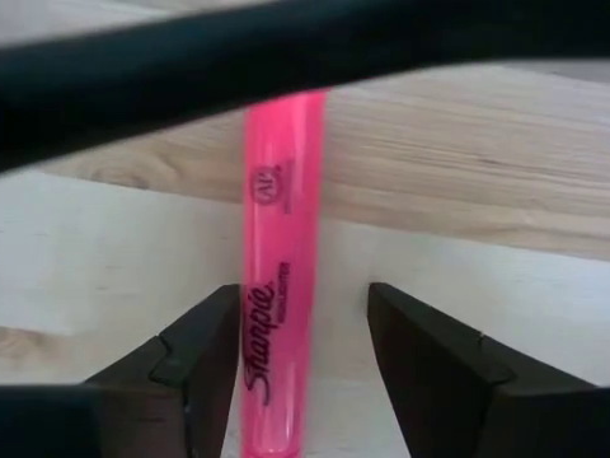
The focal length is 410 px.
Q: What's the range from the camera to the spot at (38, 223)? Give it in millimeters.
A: 101 mm.
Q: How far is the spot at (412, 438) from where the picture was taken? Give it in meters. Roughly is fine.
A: Estimated at 0.08 m.
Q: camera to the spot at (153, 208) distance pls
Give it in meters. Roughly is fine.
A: The spot at (153, 208) sits about 0.10 m away.
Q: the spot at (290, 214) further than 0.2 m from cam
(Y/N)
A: N
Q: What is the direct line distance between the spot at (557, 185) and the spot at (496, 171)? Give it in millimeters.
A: The distance is about 16 mm.
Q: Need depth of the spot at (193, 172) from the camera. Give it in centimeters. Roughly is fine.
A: Estimated at 10 cm.
